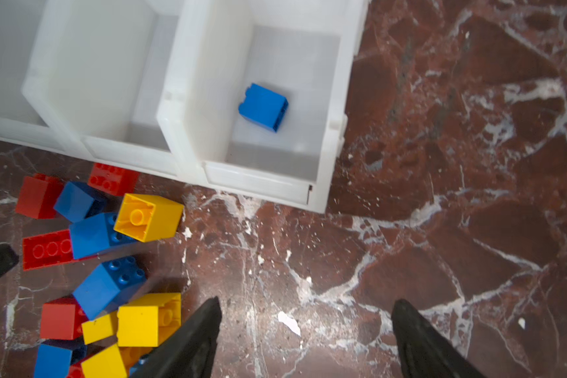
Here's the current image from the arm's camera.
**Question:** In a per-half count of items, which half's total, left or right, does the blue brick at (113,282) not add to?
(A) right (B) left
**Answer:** A

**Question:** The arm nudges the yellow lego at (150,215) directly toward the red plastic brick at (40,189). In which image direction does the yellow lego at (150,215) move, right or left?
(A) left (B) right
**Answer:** A

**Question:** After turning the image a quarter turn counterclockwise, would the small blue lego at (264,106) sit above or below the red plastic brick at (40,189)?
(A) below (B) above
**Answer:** B

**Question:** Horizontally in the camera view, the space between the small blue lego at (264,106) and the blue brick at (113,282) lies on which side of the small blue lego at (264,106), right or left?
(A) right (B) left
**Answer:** B

